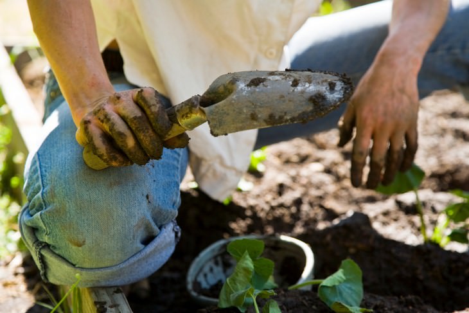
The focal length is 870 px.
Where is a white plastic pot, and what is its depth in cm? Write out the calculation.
Location: (225, 264)
Edge pixels: (186, 278), (312, 254)
Size in the image = sqrt((312 - 186)^2 + (278 - 254)^2) = 128 px
Physical size: about 16.5 cm
Depth = focal length * physical size / size in the image = 870 * 16.5 / 128 = 112.1 cm
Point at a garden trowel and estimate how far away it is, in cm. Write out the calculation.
Location: (255, 103)
Edge pixels: (85, 147), (351, 83)
Size in the image = sqrt((351 - 85)^2 + (147 - 83)^2) = 274 px
Physical size: about 25.8 cm
Depth = focal length * physical size / size in the image = 870 * 25.8 / 274 = 81.9 cm
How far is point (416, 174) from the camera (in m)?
1.203
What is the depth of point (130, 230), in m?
0.946
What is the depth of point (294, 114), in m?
0.818
